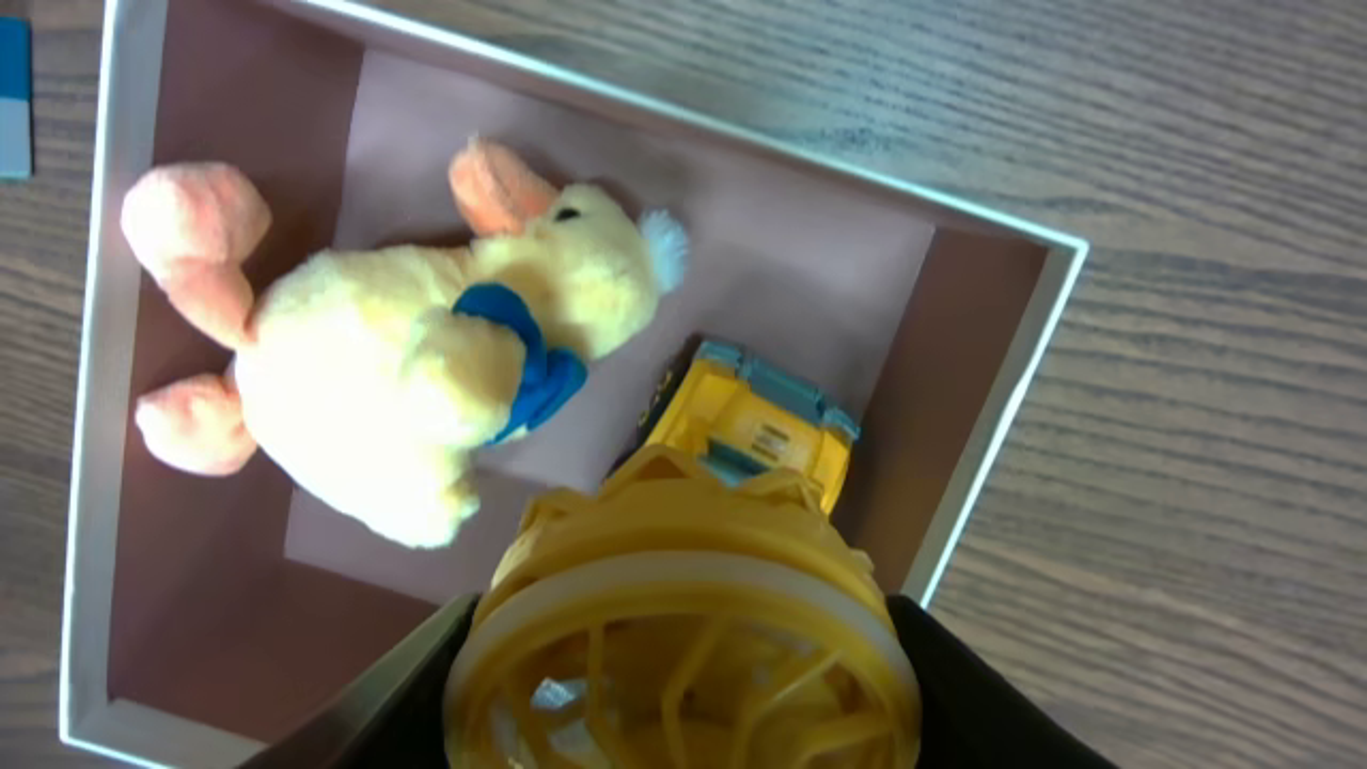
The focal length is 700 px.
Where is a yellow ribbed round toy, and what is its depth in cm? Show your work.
Position in the image: (680, 648)
Endpoints: (479, 607), (883, 607)
Apparent size = 883 − 479 = 404 px
True size ≈ 4.3 cm
Distance = focal length × true size ÷ apparent size = 700 × 4.3 ÷ 404 = 7.5 cm
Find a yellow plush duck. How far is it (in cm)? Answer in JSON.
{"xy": [415, 349], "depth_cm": 14.9}
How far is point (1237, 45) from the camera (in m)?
0.20
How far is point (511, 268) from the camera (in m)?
0.17
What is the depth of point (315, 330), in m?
0.17
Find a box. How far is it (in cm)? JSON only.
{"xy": [885, 285], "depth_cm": 22.4}
